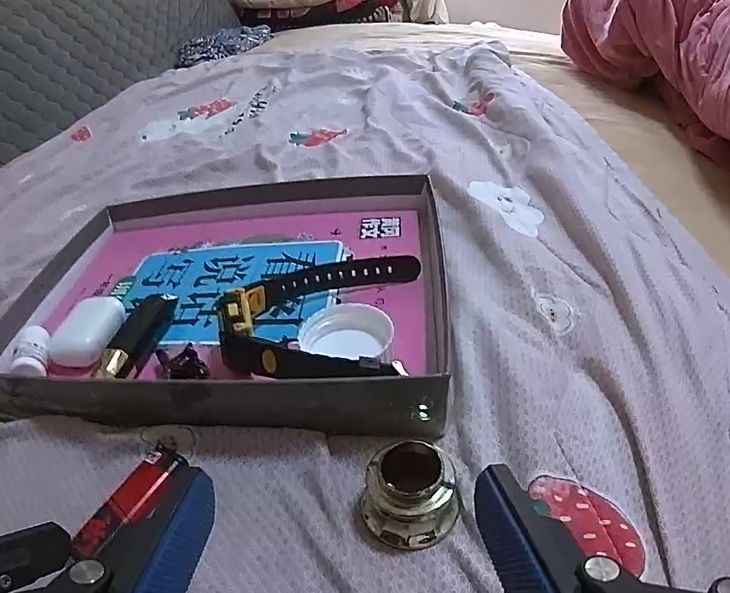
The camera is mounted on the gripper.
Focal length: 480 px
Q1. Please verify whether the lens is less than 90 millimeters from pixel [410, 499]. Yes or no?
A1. No

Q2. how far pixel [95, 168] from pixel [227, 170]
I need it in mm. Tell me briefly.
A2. Between pixel [95, 168] and pixel [227, 170], the distance is 233 millimeters.

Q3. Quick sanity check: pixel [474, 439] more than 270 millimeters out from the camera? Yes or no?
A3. No

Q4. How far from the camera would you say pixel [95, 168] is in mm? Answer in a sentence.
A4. In this image, the depth of pixel [95, 168] is roughly 585 millimeters.

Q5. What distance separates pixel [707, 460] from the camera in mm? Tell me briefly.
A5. The depth at pixel [707, 460] is 196 millimeters.

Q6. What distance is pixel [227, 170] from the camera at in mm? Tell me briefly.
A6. From the lens, pixel [227, 170] is about 520 millimeters away.

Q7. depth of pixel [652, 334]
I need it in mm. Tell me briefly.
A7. The camera is separated from pixel [652, 334] by 266 millimeters.

